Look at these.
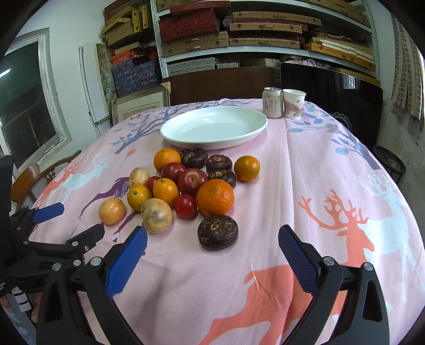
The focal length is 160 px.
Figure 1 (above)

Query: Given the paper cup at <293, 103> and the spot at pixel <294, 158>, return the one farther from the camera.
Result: paper cup at <293, 103>
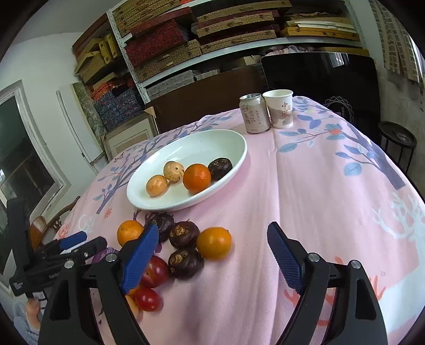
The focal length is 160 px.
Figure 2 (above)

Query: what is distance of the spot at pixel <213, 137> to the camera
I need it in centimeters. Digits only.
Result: 38.6
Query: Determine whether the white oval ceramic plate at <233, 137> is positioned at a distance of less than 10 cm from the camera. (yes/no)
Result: No.
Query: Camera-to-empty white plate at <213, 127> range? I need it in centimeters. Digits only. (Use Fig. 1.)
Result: 41.4
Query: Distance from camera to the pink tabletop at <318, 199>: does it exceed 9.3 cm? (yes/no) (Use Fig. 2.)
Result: Yes.
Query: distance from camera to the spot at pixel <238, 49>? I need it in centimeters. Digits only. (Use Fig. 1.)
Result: 90.6
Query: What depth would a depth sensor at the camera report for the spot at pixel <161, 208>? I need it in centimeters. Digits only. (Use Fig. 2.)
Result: 21.9
